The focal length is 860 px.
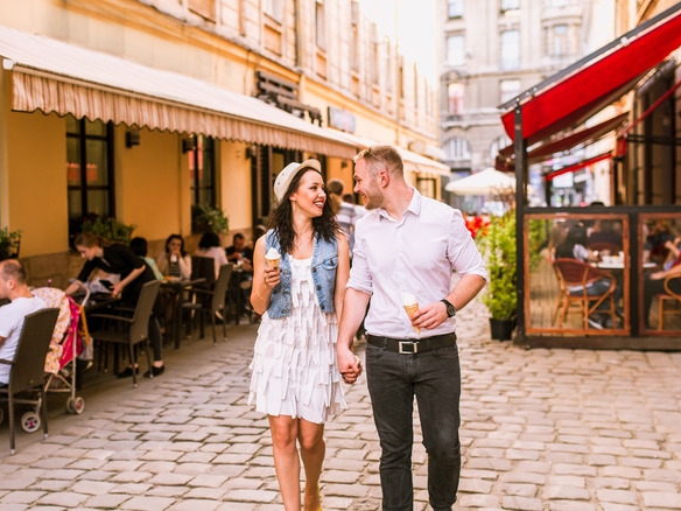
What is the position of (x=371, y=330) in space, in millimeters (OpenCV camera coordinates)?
(136, 333, 3828)

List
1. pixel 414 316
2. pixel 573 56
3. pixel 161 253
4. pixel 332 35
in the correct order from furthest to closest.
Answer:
pixel 573 56, pixel 332 35, pixel 161 253, pixel 414 316

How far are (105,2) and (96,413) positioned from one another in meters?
5.94

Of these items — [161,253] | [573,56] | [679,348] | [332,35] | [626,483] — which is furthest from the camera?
[573,56]

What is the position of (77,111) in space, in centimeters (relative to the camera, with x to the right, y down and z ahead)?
(-189, -103, 616)

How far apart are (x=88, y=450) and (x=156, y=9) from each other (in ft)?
25.1

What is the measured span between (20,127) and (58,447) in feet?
13.3

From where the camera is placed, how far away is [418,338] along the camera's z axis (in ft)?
12.2

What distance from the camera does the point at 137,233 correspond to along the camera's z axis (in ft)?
36.9

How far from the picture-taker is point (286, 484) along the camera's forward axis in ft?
13.0

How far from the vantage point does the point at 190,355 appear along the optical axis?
9.42 metres

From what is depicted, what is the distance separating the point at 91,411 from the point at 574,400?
3.89 m

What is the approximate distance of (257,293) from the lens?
3.96 meters

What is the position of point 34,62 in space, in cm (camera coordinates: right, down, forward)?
(-218, -137, 608)

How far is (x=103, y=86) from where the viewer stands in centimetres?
651

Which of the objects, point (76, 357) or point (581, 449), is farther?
point (76, 357)

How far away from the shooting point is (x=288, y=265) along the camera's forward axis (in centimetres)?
404

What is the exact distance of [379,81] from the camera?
27.5 meters

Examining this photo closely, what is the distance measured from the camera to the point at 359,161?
12.7 ft

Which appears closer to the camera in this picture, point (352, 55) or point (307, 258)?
point (307, 258)

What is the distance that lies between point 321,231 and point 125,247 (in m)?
4.67

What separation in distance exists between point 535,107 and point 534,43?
53.0 metres
